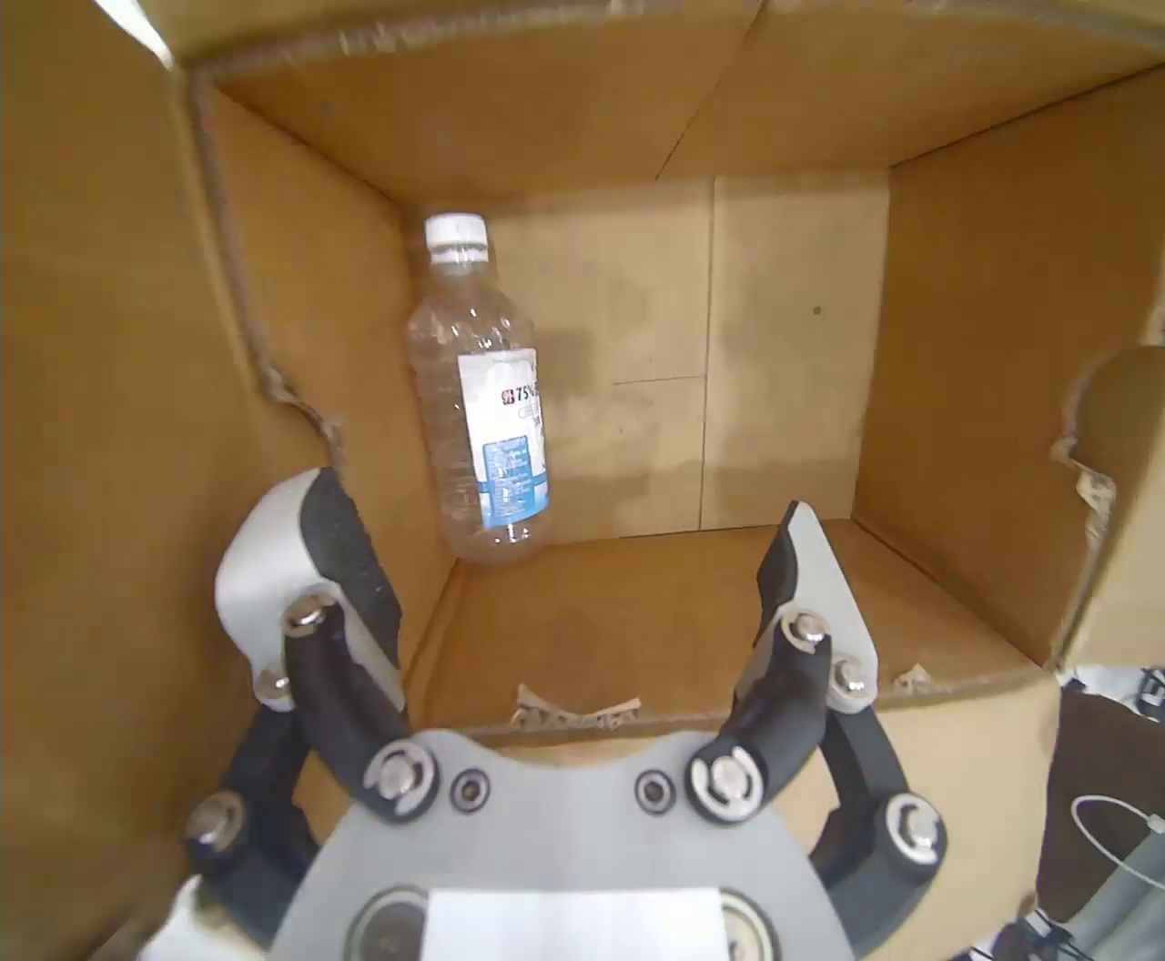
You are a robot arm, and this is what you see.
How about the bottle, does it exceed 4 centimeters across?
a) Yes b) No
a) Yes
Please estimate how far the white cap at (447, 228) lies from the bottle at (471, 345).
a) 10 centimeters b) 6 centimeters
b) 6 centimeters
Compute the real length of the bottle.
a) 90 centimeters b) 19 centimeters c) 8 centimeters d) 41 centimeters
b) 19 centimeters
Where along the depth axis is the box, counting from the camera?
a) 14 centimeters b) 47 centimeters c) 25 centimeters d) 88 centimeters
c) 25 centimeters
